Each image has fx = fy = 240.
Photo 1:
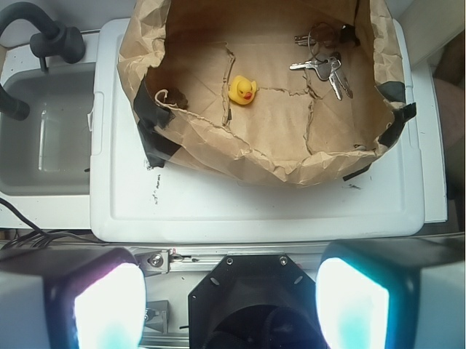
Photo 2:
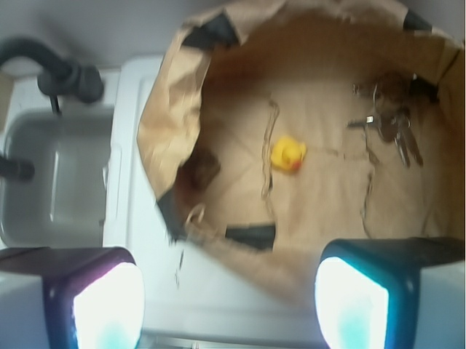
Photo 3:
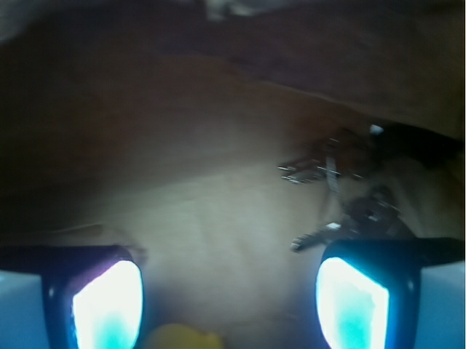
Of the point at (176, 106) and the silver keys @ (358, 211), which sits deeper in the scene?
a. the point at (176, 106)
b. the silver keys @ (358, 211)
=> b
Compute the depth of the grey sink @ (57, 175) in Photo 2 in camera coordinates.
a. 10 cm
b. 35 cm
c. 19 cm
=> b
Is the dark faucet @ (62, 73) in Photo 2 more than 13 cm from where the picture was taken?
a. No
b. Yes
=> b
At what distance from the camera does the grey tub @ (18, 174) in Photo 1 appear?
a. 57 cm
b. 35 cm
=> b
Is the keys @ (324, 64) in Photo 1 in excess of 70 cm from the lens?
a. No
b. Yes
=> a
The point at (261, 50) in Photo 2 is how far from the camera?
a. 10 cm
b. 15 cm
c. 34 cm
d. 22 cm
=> d
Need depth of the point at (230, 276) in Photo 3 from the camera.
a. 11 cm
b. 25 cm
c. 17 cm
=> a
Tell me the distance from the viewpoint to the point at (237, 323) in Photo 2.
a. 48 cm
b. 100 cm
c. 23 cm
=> c
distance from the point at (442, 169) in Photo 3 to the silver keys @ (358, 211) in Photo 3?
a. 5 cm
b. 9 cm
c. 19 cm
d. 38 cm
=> a
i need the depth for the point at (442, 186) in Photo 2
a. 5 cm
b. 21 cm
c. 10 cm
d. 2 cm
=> b
